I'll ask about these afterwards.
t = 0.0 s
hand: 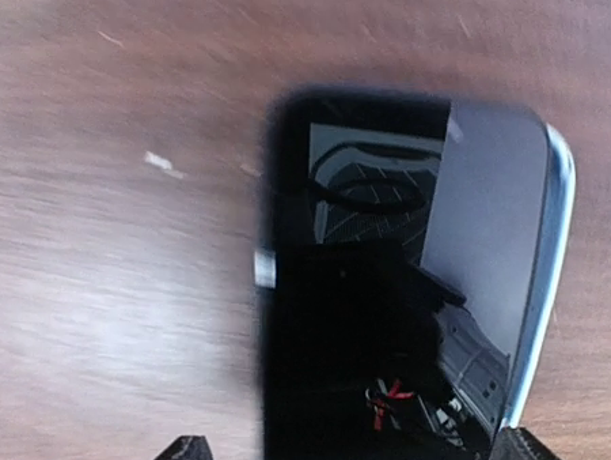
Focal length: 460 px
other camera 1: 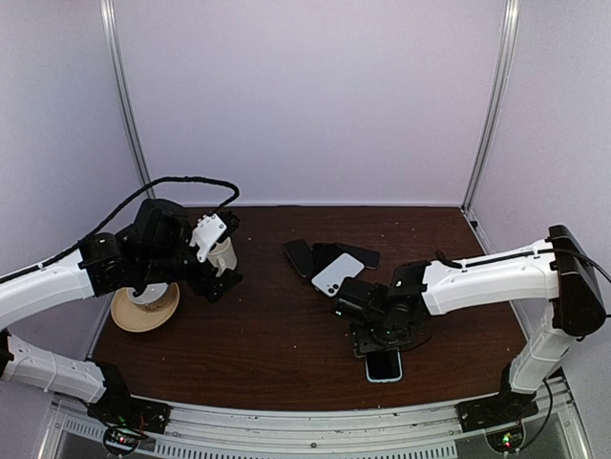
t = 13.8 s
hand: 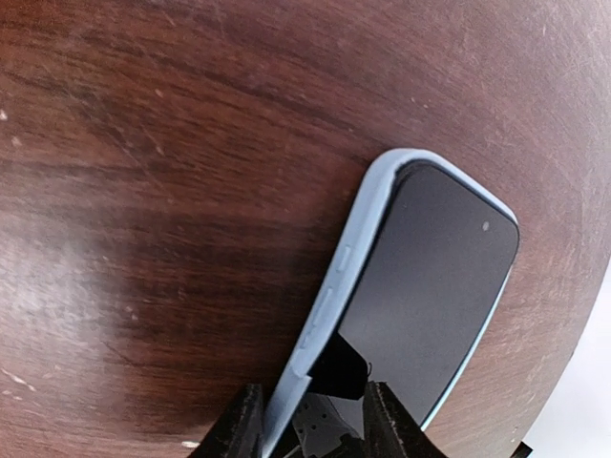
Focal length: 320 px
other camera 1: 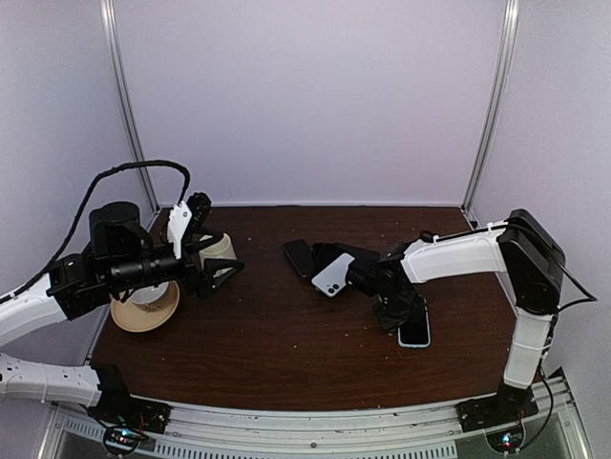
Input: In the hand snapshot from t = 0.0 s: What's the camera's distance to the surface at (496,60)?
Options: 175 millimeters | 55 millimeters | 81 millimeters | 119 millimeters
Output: 119 millimeters
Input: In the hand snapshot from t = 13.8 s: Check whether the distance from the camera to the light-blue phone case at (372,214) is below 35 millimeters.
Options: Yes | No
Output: No
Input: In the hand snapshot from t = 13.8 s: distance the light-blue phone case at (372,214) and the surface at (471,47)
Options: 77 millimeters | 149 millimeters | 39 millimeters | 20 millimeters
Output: 77 millimeters
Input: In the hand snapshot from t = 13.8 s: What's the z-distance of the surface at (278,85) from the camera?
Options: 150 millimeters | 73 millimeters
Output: 73 millimeters
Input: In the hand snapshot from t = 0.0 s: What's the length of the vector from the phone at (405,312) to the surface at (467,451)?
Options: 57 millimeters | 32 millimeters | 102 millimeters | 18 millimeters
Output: 57 millimeters
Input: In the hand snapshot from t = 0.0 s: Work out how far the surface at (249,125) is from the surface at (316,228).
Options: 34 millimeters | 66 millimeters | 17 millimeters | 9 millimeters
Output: 34 millimeters
